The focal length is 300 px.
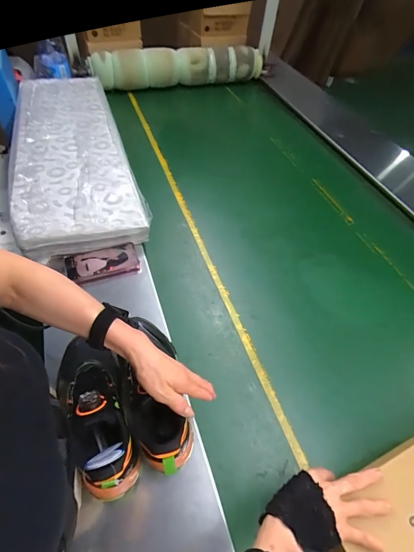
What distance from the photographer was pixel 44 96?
107.9cm

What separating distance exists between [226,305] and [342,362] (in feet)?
0.907

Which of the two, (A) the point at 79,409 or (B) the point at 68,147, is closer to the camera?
(A) the point at 79,409

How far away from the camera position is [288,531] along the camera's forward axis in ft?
1.144

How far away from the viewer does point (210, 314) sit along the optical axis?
0.688 m

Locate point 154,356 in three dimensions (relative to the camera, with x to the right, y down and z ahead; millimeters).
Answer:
(-72, 110, 415)

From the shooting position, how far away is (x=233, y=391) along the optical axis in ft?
1.932

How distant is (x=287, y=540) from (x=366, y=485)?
136mm

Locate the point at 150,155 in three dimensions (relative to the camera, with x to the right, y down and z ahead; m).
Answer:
(-0.202, -0.431, 1.073)

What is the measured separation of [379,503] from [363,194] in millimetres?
921

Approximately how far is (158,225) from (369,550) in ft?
2.574

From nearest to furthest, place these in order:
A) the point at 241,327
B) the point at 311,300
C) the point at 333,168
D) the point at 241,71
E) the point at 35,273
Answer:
1. the point at 35,273
2. the point at 241,327
3. the point at 311,300
4. the point at 333,168
5. the point at 241,71

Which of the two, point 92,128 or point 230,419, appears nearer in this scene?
point 230,419

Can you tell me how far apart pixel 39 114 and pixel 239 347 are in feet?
3.269

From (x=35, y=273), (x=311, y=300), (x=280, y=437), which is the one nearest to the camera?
(x=35, y=273)

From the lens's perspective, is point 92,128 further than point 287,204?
No

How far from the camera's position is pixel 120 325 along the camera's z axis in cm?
41.5

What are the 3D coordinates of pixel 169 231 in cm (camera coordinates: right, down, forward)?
(-10.8, -12.8, 85.6)

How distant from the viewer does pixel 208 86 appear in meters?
1.478

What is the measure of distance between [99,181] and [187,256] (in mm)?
313

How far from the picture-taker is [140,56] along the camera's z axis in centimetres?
124.3

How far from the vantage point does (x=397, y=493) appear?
404mm

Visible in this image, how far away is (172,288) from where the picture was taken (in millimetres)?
725
